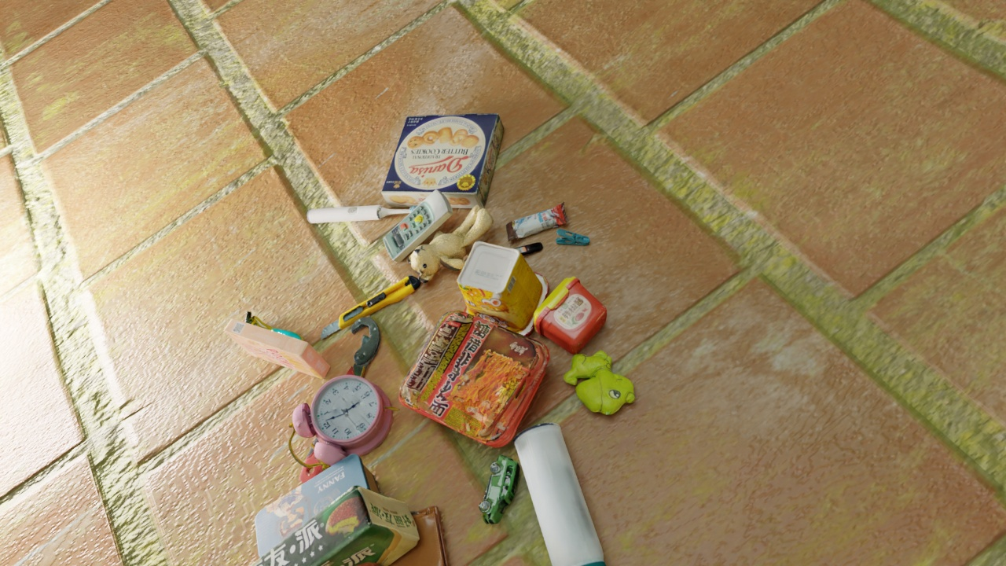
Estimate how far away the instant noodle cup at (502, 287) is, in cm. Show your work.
Opposite edges: (463, 266), (544, 299)
Actual size: about 13.0 cm
Size in the image = sqrt((544 - 463)^2 + (299 - 266)^2) = 87 px
Focal length: about 720 px
Distance from the camera = focal length * actual size / size in the image = 720 * 13.0 / 87 = 107.6 cm
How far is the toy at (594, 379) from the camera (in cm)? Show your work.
Opposite edges: (574, 355), (620, 408)
Actual size: about 9.8 cm
Size in the image = sqrt((620 - 574)^2 + (408 - 355)^2) = 70 px
Distance from the camera = focal length * actual size / size in the image = 720 * 9.8 / 70 = 100.8 cm
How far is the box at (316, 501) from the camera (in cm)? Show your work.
Opposite edges: (256, 539), (371, 473)
Actual size: about 18.1 cm
Size in the image = sqrt((371 - 256)^2 + (539 - 473)^2) = 133 px
Distance from the camera = focal length * actual size / size in the image = 720 * 18.1 / 133 = 98.0 cm
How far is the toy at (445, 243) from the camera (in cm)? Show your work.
Opposite edges: (416, 273), (492, 219)
Actual size: about 15.2 cm
Size in the image = sqrt((492 - 416)^2 + (273 - 219)^2) = 93 px
Distance from the camera = focal length * actual size / size in the image = 720 * 15.2 / 93 = 117.7 cm
